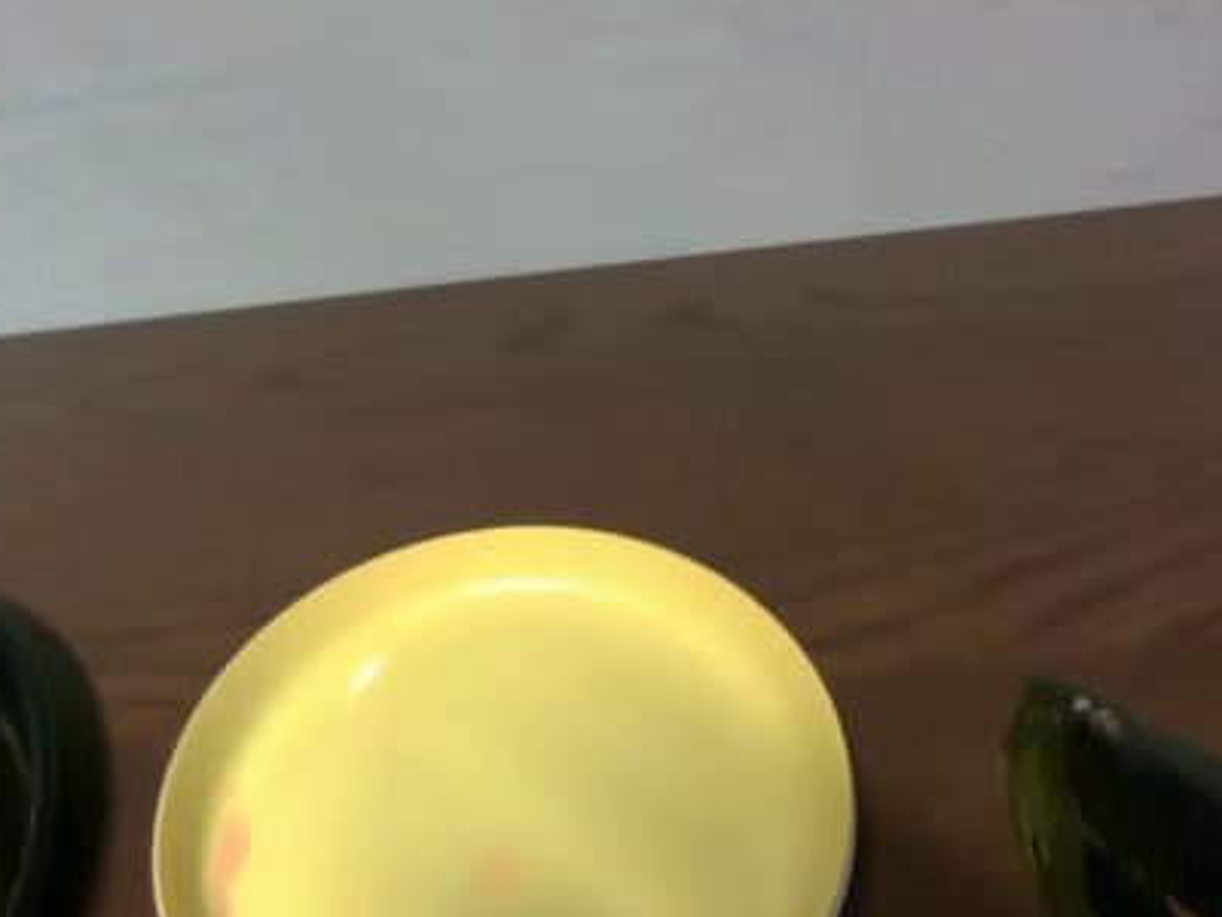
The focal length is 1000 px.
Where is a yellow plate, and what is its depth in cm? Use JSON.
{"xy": [511, 759], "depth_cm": 29.5}
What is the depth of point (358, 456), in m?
0.463
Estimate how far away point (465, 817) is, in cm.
28.1
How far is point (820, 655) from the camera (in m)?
0.322
